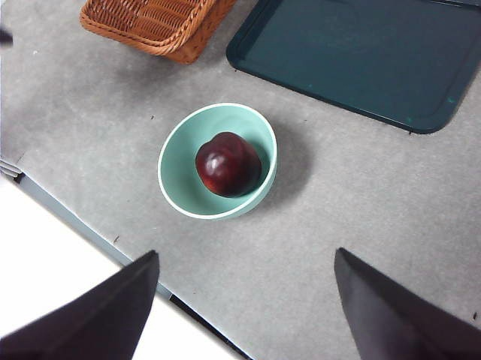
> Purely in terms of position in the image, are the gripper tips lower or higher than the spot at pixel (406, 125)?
Lower
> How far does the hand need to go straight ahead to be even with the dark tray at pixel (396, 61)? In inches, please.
About 11 inches
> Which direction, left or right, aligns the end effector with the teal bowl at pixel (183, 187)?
Left
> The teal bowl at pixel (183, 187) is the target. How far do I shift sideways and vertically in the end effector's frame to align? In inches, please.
Left: 2 inches, then down: 2 inches
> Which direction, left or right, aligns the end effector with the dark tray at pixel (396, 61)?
Right
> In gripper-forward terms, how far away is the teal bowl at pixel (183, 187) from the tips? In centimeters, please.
About 21 centimeters
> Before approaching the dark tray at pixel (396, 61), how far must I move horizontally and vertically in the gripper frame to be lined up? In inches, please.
Right: 6 inches, then up: 2 inches
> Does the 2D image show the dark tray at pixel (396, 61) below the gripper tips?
No
